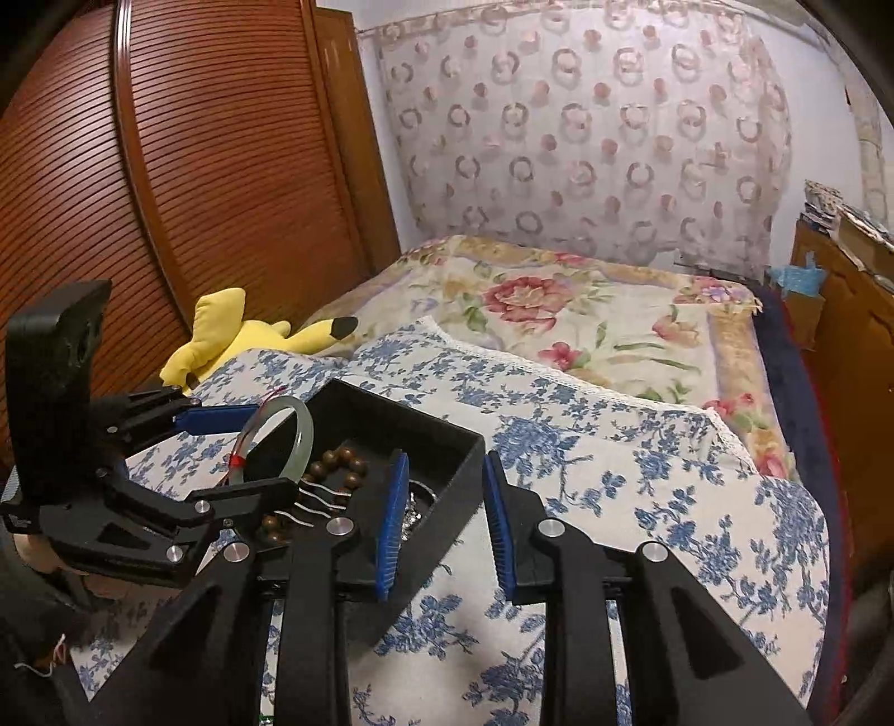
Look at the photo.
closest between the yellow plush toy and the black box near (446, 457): black box
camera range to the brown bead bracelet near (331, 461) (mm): 246
